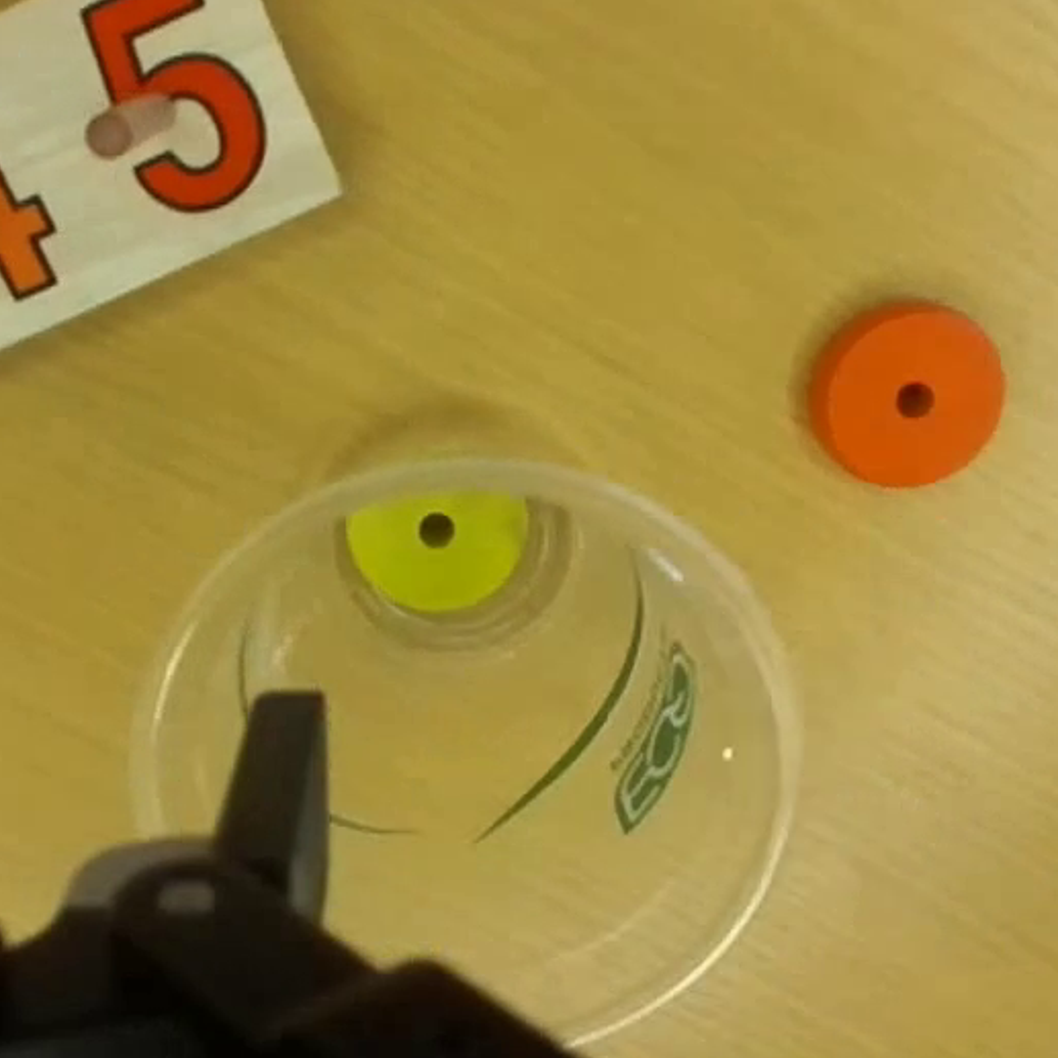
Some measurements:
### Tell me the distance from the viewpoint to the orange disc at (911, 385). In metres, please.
Maybe 0.302 metres.

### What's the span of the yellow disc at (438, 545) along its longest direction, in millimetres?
Looks like 36 millimetres.

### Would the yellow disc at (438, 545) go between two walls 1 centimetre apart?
No

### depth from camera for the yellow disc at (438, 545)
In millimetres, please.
The depth is 314 millimetres.

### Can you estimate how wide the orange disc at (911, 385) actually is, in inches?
My estimate is 1.5 inches.

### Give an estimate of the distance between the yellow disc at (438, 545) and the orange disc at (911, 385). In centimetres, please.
It's about 10.1 centimetres.

